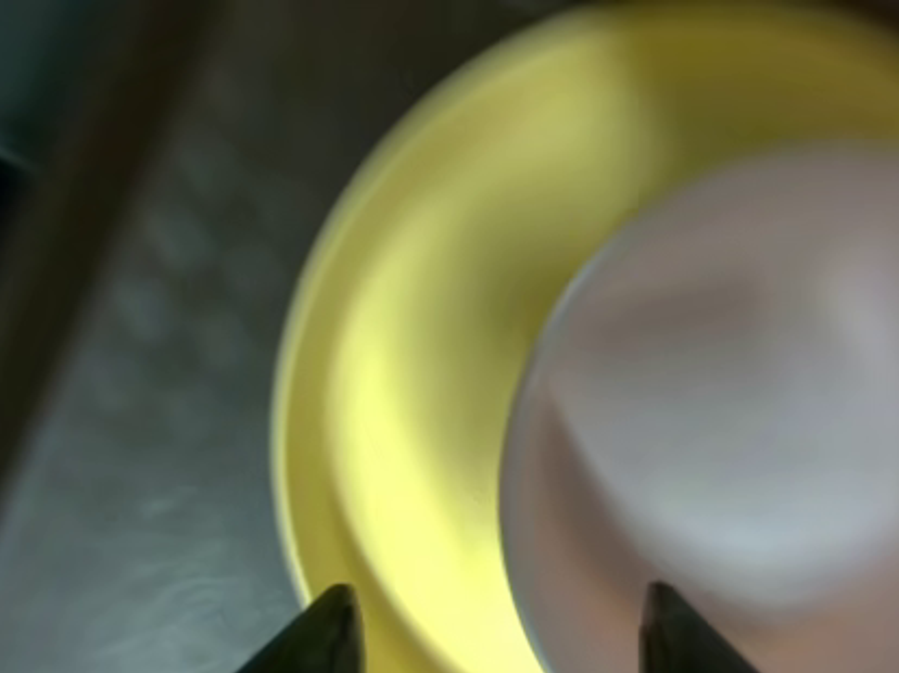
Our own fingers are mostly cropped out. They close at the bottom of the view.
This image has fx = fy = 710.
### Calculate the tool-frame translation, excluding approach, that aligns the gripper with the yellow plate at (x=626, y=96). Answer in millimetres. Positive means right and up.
30, 65

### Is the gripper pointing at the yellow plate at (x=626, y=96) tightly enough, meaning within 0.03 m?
Nope

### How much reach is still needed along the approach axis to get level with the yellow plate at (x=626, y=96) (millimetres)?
104

